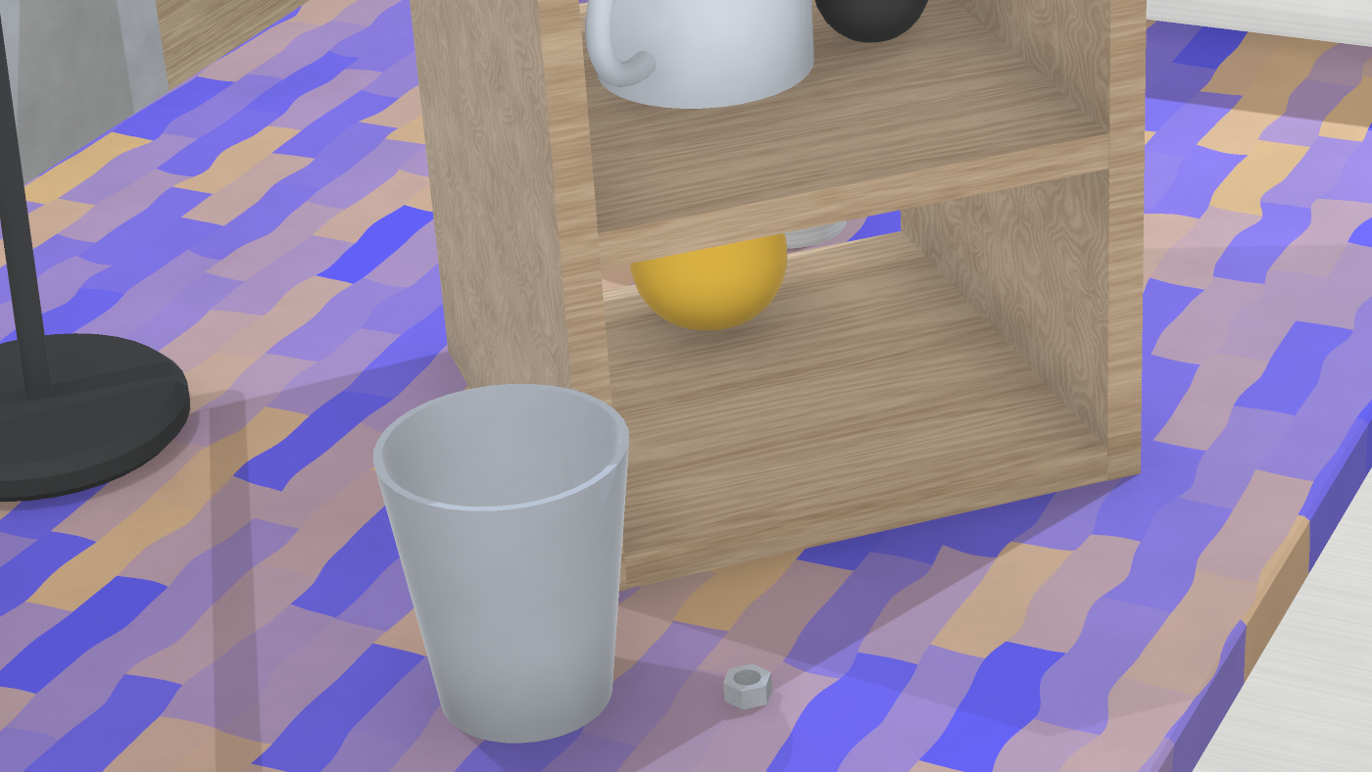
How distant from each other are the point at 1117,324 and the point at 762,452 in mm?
155

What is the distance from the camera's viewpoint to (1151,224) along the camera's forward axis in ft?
4.80

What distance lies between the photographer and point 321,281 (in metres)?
1.46

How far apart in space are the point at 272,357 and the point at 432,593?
33.7 centimetres

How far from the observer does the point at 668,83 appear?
122.4cm

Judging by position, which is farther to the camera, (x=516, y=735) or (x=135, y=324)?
(x=135, y=324)

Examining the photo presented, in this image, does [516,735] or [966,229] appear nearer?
[516,735]

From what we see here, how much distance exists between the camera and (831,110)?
1217 mm

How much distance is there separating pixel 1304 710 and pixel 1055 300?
66.5 cm

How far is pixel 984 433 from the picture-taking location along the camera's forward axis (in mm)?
1265

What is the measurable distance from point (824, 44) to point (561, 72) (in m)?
0.21

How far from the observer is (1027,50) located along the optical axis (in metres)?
1.24

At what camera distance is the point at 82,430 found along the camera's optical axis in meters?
1.31

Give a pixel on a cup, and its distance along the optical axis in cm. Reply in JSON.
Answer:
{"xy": [513, 566], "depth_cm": 106.8}

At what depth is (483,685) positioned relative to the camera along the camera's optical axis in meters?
1.10

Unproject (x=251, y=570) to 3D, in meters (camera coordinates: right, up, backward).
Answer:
(-0.175, -0.074, -1.233)

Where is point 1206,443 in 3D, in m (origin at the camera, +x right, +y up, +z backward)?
(0.217, -0.024, -1.277)

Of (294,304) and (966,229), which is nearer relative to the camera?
(966,229)
